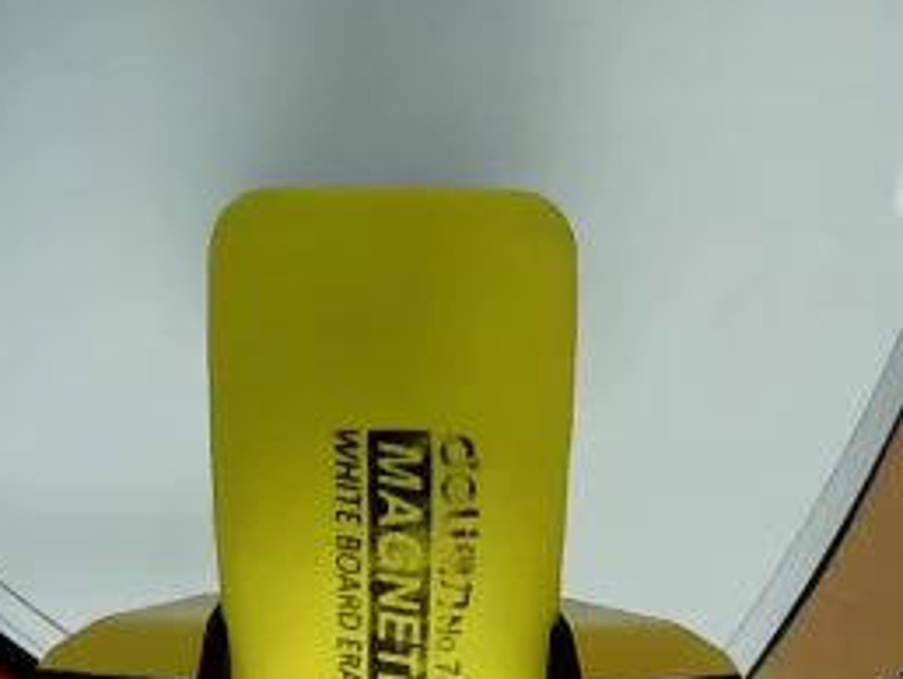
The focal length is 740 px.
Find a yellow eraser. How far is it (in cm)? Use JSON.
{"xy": [390, 523], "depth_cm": 8.8}
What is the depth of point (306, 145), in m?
0.235
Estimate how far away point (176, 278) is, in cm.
23.1
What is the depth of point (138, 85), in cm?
23.4
